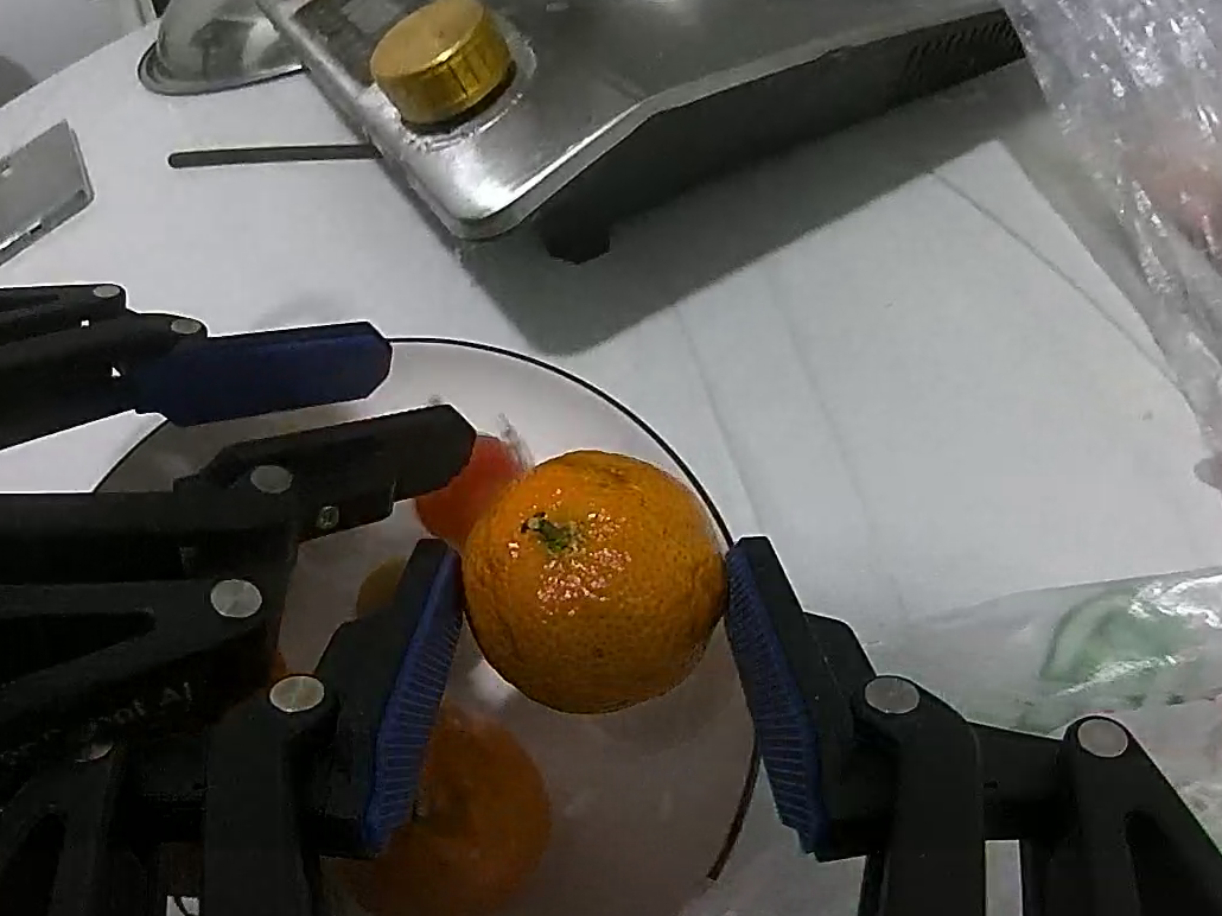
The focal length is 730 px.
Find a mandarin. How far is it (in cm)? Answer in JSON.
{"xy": [597, 597], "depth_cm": 10.2}
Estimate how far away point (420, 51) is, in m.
0.184
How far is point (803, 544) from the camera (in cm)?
17.8
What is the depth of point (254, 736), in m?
0.068
